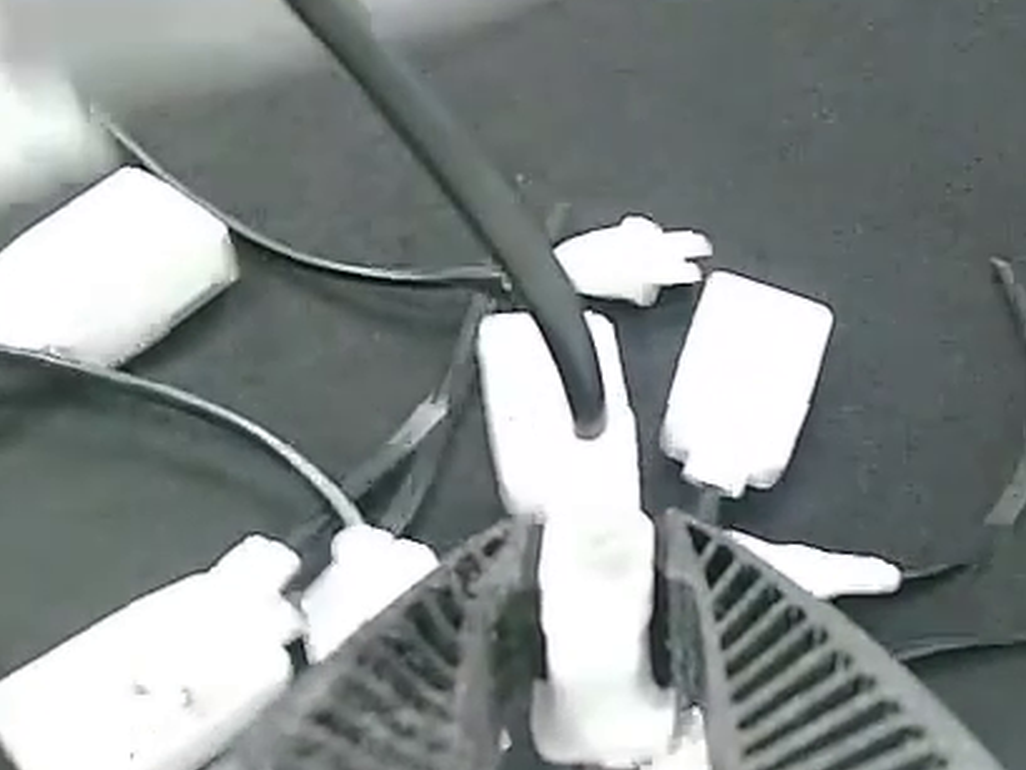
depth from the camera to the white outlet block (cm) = 28.1
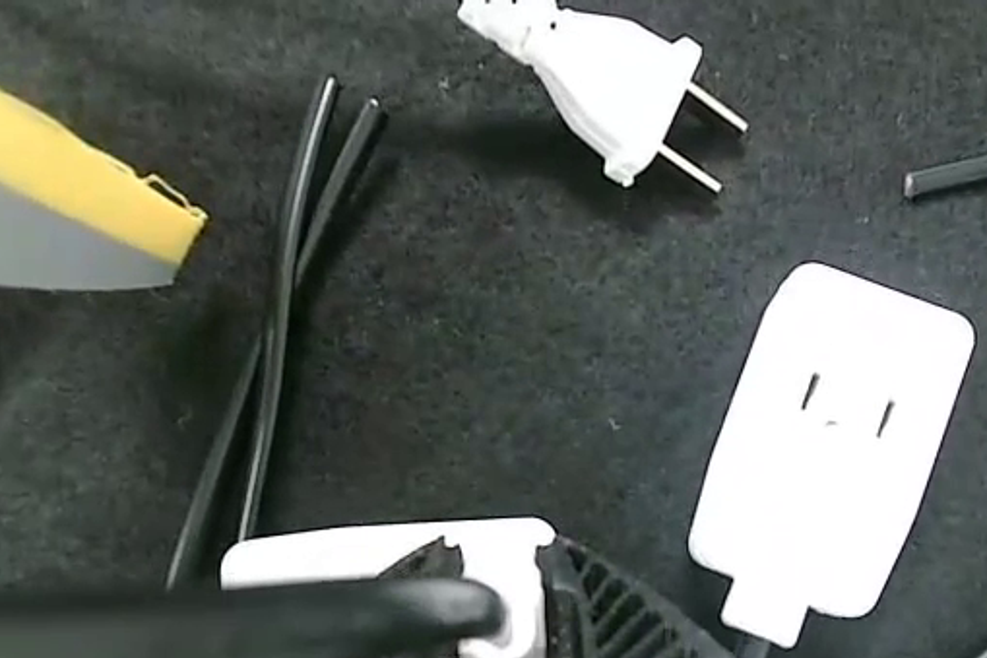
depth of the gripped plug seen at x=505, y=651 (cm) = 12.0
